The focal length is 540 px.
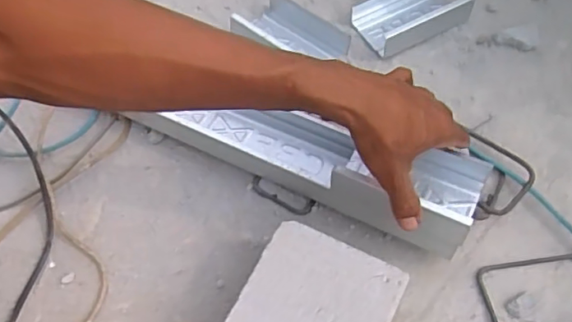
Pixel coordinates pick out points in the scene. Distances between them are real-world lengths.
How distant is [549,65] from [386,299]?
0.386m

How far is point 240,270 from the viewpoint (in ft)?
1.747

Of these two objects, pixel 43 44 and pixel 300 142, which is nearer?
pixel 43 44

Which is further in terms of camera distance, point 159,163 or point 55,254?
point 159,163

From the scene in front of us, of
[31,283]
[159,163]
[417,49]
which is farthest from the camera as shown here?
[417,49]

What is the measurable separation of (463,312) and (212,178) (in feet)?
0.949

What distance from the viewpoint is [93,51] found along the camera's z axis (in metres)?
0.323

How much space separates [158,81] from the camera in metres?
0.344

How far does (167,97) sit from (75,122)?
1.087ft

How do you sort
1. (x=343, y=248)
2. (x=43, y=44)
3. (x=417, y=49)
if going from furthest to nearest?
(x=417, y=49), (x=343, y=248), (x=43, y=44)

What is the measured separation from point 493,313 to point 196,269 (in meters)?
0.286

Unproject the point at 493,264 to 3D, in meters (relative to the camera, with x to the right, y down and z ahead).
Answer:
(0.201, 0.101, 0.526)

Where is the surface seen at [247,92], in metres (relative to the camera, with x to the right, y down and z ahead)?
(-0.026, -0.047, 0.366)

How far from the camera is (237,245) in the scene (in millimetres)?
547

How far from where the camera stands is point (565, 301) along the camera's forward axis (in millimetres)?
503

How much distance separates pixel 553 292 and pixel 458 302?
90 mm

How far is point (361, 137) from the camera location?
39.2 cm

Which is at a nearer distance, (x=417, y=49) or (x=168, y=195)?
(x=168, y=195)

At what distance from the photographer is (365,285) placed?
44.4 cm

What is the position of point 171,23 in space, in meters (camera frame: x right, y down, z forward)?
(-0.073, -0.088, 0.344)

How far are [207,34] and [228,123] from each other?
26.6cm

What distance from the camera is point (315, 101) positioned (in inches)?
14.68

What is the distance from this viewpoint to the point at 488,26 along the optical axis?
68.4 cm
